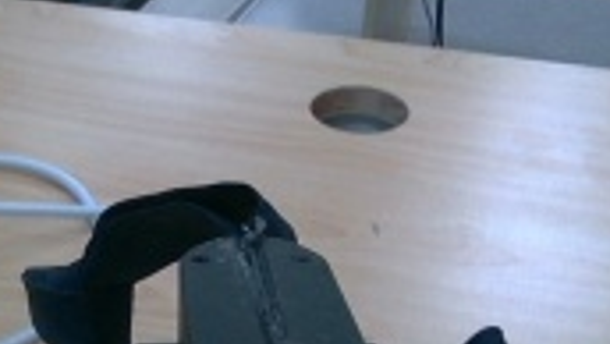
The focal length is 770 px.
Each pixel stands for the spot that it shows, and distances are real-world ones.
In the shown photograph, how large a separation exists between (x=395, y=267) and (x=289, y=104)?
0.134m

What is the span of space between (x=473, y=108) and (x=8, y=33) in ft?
0.913

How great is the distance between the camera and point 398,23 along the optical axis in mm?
1737

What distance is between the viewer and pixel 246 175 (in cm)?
35.3

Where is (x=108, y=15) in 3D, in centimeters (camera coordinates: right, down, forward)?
(-12.8, -10.0, 49.9)

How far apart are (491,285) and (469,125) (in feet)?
0.389

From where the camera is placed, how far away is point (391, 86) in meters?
0.431

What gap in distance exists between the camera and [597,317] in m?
0.289

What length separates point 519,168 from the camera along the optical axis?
36.9cm

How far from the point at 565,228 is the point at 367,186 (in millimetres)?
82

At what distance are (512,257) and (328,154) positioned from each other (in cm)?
9.9

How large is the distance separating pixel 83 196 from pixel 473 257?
6.39 inches

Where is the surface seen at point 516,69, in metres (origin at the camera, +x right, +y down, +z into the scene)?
(0.113, -0.054, 0.453)

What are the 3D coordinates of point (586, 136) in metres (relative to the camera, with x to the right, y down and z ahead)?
(0.132, -0.015, 0.395)

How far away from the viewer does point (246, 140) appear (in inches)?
14.90

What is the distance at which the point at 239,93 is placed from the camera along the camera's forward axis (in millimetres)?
417

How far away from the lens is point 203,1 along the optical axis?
2252 millimetres

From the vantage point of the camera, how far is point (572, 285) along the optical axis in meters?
0.303
